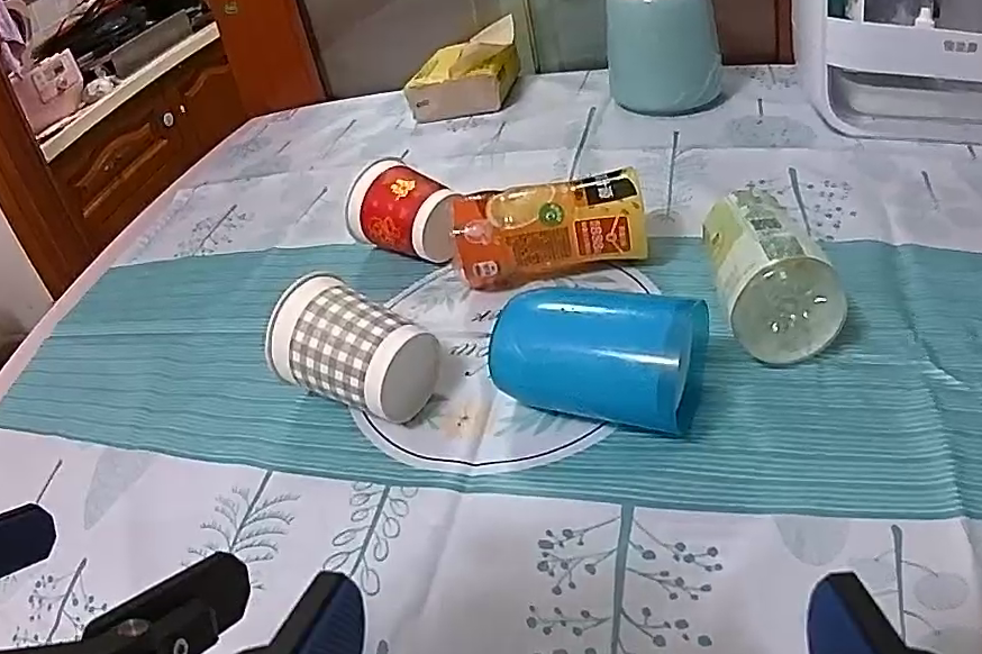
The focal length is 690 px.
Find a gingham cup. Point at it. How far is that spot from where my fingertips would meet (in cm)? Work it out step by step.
Where the fingertips would meet: at (591, 585), depth ≈ 12.9 cm
Gingham cup: at (336, 344), depth ≈ 35.5 cm
Ahead = object depth - fingertip depth = 35.5 - 12.9 = 22.6 cm
Right of the fingertips ≈ -13.6 cm
Down from the fingertips ≈ -6.4 cm
Straight-line distance = √(ahead² + right² + down²) = √(22.6² + (-13.6)² + (-6.4)²) = 27.1 cm
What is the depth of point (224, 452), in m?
0.39
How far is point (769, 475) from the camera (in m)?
0.33
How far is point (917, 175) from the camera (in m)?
0.51
